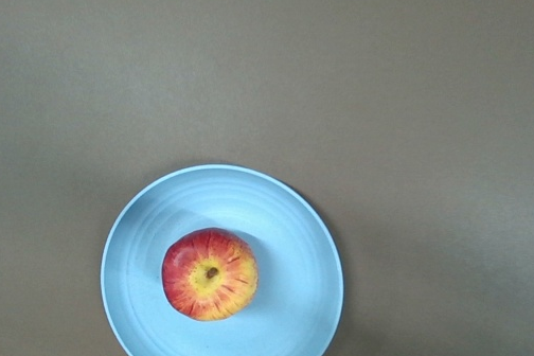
How far should the jaws open to grab the apple, in inches? -> 2.6 inches
what is distance of the apple to the camera
Report lengths in inches. -> 11.5 inches
